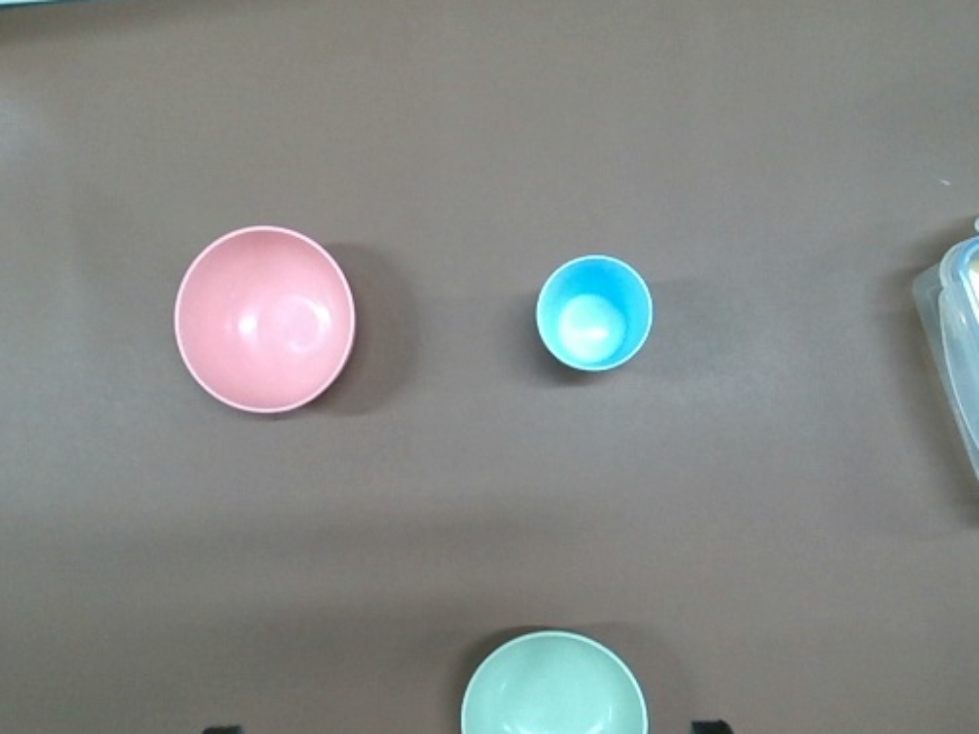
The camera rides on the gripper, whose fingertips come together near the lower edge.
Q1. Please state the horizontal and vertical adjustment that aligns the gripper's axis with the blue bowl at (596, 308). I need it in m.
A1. Right 0.071 m and up 0.124 m.

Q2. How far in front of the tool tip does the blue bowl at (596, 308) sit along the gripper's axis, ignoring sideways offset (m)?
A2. Approximately 0.409 m.

